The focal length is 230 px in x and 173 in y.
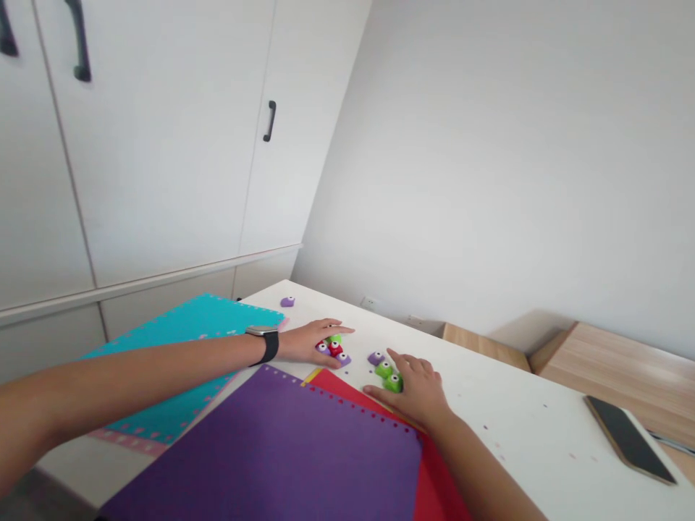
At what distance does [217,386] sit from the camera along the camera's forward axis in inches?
15.18

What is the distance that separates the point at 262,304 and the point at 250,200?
457 mm

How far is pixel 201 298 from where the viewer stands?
57.8 centimetres

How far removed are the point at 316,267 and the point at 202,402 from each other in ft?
3.020

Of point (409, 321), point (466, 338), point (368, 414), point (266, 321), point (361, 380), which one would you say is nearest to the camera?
point (368, 414)

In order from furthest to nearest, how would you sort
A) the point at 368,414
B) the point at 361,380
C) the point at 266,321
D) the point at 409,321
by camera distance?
the point at 409,321
the point at 266,321
the point at 361,380
the point at 368,414

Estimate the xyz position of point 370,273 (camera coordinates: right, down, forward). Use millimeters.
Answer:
(132, 98, 1257)

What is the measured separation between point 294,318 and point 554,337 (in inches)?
47.64

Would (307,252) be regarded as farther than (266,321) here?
Yes

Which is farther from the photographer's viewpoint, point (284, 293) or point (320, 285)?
point (320, 285)

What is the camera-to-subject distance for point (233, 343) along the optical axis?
35.3 centimetres

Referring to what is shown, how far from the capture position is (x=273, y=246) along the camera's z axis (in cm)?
102.5

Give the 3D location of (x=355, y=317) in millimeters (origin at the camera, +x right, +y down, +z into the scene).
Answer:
(24, 206, 621)

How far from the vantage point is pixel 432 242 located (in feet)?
4.103

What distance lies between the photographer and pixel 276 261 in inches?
44.15

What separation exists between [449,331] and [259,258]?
1.000 meters

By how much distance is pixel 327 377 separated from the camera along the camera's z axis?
0.431 meters

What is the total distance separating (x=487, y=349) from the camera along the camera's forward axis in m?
1.005

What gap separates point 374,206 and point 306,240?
1.348 ft

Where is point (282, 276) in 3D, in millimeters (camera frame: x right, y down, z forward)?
(-334, 113, 1246)

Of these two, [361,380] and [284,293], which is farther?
[284,293]

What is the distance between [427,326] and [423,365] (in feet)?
2.607

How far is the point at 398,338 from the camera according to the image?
567 millimetres
